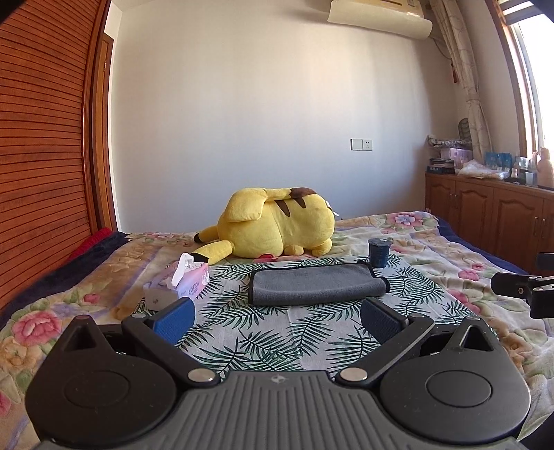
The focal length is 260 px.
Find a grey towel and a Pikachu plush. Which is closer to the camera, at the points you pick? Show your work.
Grey towel: at (314, 285), depth ≈ 54.4 cm
Pikachu plush: at (260, 221), depth ≈ 77.9 cm
Compare the depths: 54.4 < 77.9
Closer to the camera: grey towel
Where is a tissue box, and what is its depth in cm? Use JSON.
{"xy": [158, 296], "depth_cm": 45.0}
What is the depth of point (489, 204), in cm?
112.7
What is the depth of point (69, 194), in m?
0.649
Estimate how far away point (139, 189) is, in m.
1.703
